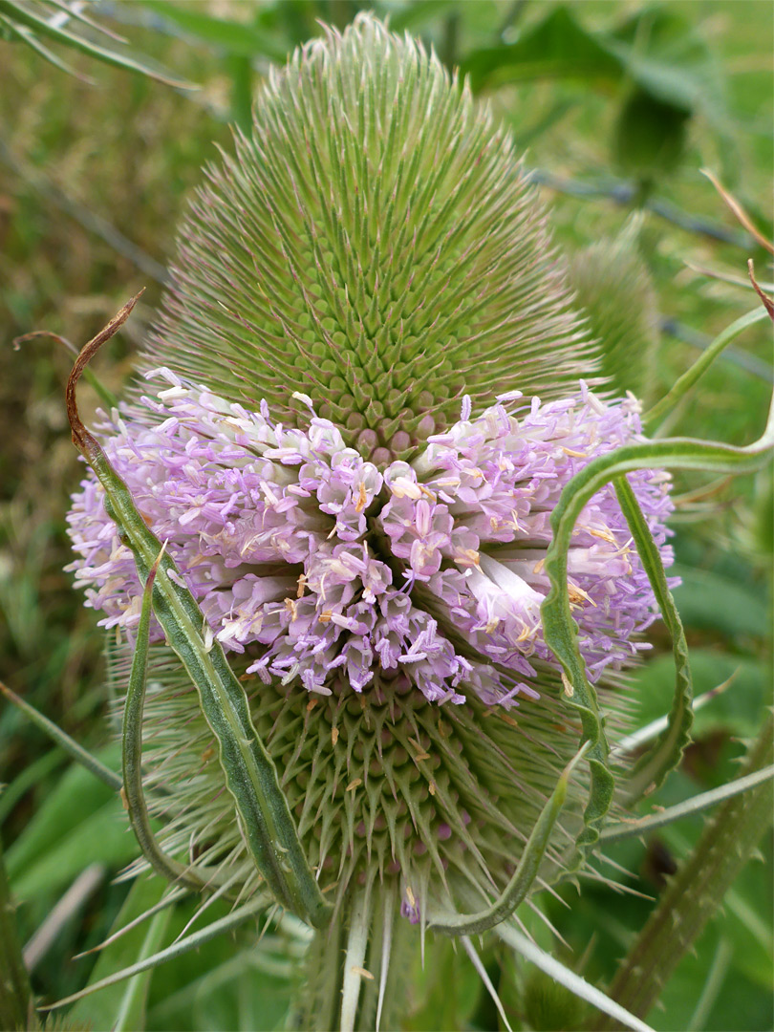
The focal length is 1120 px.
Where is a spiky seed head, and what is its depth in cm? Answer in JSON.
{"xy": [366, 500], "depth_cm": 8.8}
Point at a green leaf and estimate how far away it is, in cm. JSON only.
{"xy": [210, 682], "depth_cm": 8.0}
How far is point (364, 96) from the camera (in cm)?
9.9
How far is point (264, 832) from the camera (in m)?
0.081
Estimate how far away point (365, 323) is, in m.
0.096
